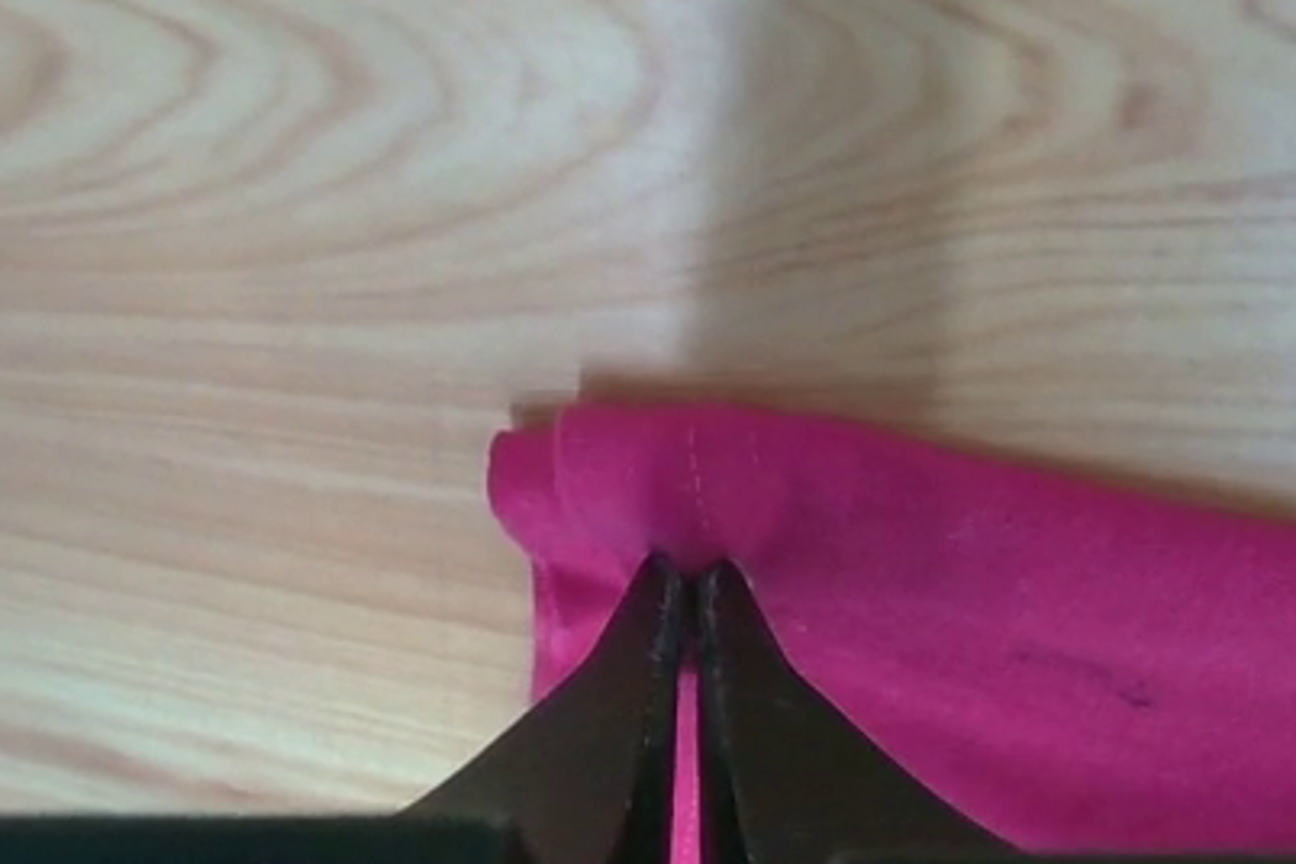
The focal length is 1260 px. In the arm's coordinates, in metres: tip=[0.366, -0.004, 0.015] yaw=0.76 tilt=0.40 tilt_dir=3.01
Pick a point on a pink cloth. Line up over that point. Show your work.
Pink cloth: pixel (1110, 672)
Where the gripper would land: (699, 574)
Gap right in the picture ≈ 0.049 m
Gap up in the picture ≈ -0.002 m
Picture right, in the arm's axes = (cos(yaw), sin(yaw)) = (cos(0.76), sin(0.76)) = (0.725, 0.689)
Picture up, in the arm's axes = (-sin(yaw), cos(yaw)) = (-0.689, 0.725)
Move = gap right × picture right + gap up × picture up = 0.049 × (0.725, 0.689) + (-0.002) × (-0.689, 0.725) = (0.037, 0.032) m
Goal = tip + move = (0.366, -0.004) + (0.037, 0.032) = (0.403, 0.028) m
Distance to move = √(0.037² + 0.032²) = 0.049 m
Already lined up (within 0.02 m)? 0.049 ≥ 0.02, so no
